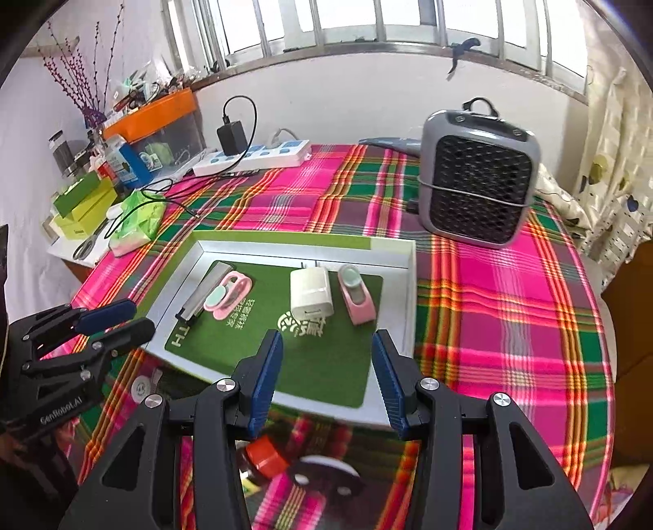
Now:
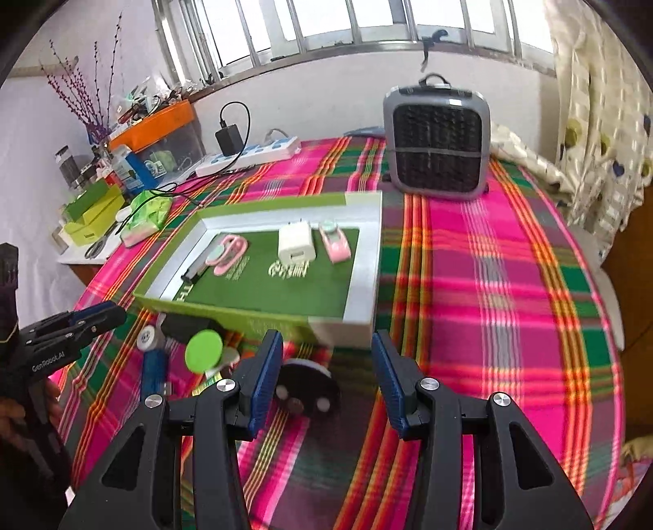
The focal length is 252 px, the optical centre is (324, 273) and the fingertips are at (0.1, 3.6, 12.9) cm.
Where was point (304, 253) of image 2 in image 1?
[321, 310]
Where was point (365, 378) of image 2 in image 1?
[386, 461]
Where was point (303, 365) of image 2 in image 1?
[325, 464]
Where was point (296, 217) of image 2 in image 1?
[310, 254]
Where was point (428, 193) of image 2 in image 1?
[458, 238]
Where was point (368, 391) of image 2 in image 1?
[388, 475]
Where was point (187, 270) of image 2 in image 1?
[182, 308]
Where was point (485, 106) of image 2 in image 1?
[537, 150]
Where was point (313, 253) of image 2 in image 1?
[331, 308]
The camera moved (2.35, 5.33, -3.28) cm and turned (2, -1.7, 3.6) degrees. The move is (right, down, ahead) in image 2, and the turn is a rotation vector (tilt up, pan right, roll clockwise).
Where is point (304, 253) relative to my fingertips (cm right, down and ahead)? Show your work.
Match in image 1: (321, 310)
Lens distortion: small
With the camera's turn undone = (321, 310) rotated by (-2, 1.7, -3.6) degrees = (331, 319)
Parallax in y = 319 - 253 = 66 px
Pixels from centre = 319 - 273 = 46 px
Depth = (focal length × move down - pixels from centre × move ahead) / parallax = (252 × 5.33 - 46 × (-3.28)) / 66 = (1343.16 - (-150.88)) / 66 = 1494.04 / 66 = 22.6 cm
Right of the camera = (x - centre x) × depth / focal length = (304 - 324) × 22.6 / 252 = -1.8 cm
Down from the camera = (y - centre y) × depth / focal length = (253 - 273) × 22.6 / 252 = -1.8 cm
From the fingertips = (right, down, depth) - fingertips = (-1.8, -1.8, 22.6) - (0.1, 3.6, 12.9) = (-1.9, -5.4, 9.7) cm
If I closed now, would that point be between the fingertips? no
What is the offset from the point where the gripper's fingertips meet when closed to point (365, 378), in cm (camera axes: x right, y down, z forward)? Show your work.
Match in image 1: (386, 461)
Lens distortion: too large to triangulate
Depth by eye ≈ 15.2 cm
Right of the camera ≈ 2.6 cm
Down from the camera ≈ 6.8 cm
From the fingertips = (right, down, depth) - fingertips = (2.6, 6.8, 15.2) - (0.1, 3.6, 12.9) = (2.5, 3.2, 2.3) cm
If I closed now, would that point be between the fingertips? no
